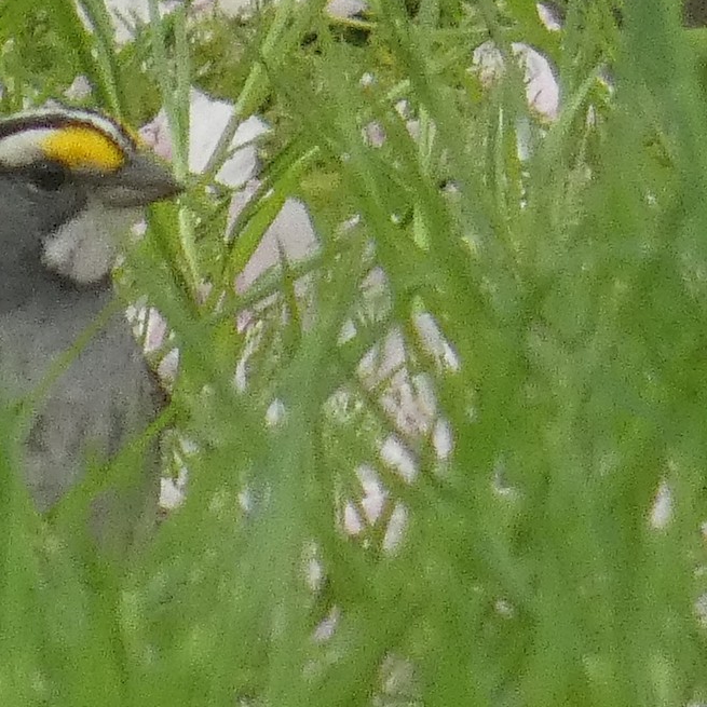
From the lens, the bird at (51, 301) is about 40.7 cm away.
